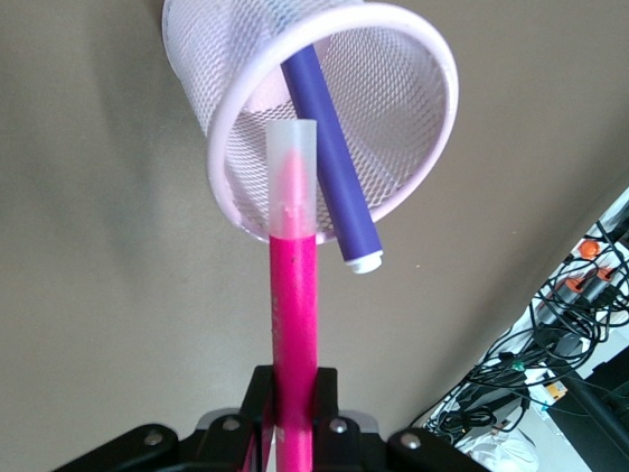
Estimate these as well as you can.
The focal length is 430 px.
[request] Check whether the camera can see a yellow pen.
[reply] no
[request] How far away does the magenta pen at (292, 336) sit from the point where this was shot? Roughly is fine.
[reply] 137 millimeters
